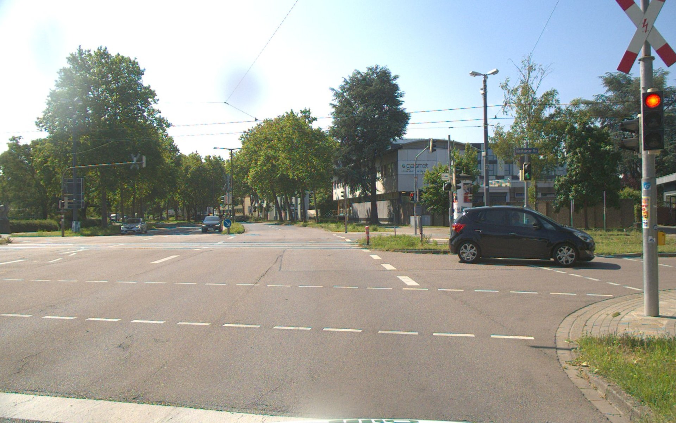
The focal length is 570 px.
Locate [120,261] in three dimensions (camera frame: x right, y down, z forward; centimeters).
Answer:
(-713, 161, 1817)

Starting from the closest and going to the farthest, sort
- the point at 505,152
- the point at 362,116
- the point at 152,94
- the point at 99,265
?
1. the point at 99,265
2. the point at 505,152
3. the point at 152,94
4. the point at 362,116

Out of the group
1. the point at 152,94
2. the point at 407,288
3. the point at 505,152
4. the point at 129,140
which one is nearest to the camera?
the point at 407,288

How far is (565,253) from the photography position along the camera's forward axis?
15.5 m

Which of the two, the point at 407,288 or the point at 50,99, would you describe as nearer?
the point at 407,288

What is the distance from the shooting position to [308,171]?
6449 cm

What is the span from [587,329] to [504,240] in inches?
348

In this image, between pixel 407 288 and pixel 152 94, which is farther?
pixel 152 94

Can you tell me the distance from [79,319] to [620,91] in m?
75.0

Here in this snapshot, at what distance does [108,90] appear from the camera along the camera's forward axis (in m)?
58.4

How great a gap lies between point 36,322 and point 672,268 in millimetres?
14526

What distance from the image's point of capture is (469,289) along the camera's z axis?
1108cm

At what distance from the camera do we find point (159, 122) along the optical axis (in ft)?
204

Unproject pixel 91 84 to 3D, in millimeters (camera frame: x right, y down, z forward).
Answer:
(-25169, -11759, 56800)

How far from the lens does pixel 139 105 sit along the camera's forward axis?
61634mm

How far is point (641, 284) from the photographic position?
38.8 ft

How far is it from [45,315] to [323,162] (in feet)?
186

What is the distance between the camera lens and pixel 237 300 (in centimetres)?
966

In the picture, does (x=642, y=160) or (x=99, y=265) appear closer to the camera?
(x=99, y=265)

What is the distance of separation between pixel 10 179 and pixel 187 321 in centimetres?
8355

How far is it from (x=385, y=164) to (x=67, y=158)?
36.5 m

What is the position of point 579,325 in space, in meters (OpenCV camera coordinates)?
(3.19, 1.51, 7.69)

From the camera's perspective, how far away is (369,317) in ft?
27.0
